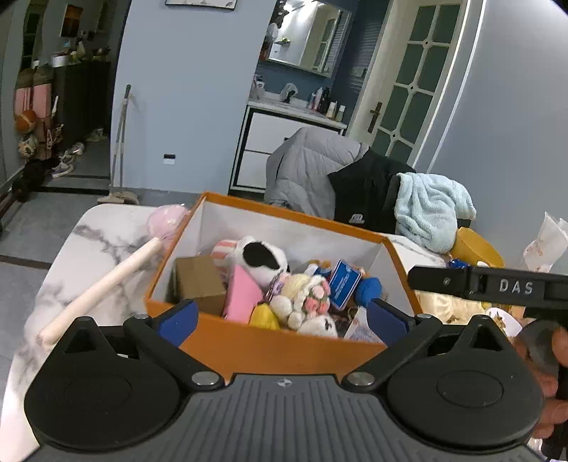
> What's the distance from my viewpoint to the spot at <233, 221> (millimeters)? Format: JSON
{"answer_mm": 388}
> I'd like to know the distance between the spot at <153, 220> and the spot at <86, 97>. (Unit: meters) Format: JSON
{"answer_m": 3.028}
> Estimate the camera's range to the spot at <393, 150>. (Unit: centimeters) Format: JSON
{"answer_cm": 155.8}
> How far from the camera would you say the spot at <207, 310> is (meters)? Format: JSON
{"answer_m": 0.256}
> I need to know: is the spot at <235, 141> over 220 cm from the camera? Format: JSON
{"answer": false}
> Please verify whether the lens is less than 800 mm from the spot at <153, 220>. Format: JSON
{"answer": true}
